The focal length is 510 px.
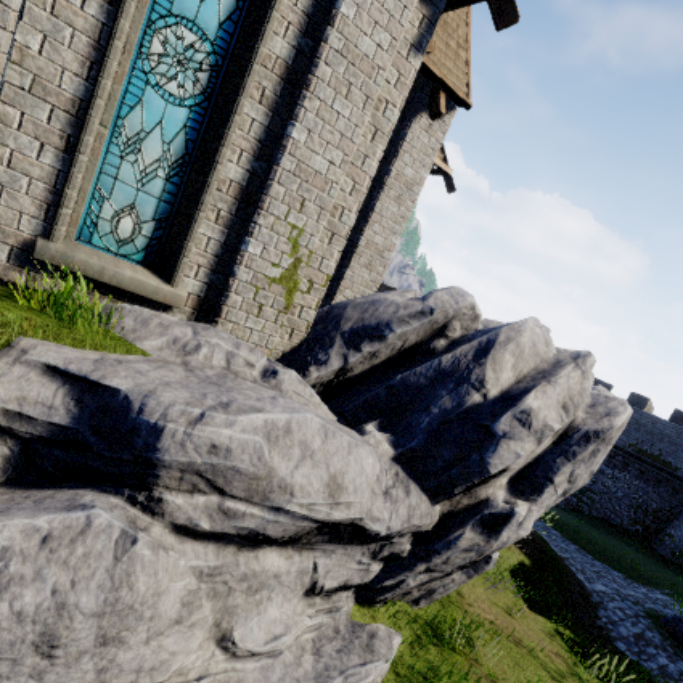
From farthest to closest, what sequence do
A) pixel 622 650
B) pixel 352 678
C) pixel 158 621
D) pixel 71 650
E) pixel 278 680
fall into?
1. pixel 622 650
2. pixel 352 678
3. pixel 278 680
4. pixel 158 621
5. pixel 71 650

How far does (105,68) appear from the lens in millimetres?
5596

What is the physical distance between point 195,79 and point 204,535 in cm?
515

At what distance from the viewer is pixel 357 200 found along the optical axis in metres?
7.72

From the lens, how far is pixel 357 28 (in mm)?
6811

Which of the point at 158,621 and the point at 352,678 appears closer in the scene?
the point at 158,621

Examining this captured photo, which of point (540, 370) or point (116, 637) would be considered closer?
point (116, 637)

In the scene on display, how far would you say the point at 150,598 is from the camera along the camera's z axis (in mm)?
4048

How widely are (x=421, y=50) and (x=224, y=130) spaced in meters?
3.08

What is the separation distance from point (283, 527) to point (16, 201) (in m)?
4.43

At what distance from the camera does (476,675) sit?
8478 millimetres

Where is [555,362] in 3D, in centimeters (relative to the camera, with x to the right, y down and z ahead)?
(337, 39, 827)

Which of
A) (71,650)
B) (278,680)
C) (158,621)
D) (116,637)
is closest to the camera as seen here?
(71,650)

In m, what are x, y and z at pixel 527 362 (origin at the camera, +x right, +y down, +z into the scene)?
(2.91, 0.38, 8.18)

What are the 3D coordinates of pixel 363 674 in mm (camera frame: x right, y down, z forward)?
(300, 4439, 6342)

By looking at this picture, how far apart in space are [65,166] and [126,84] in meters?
1.14

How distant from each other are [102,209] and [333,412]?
164 inches

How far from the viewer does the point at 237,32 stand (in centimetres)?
646

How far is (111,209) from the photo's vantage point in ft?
20.4

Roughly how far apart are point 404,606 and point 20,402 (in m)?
7.40

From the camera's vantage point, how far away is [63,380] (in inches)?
181

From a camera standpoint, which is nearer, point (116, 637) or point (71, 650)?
point (71, 650)

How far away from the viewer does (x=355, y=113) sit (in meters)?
7.11
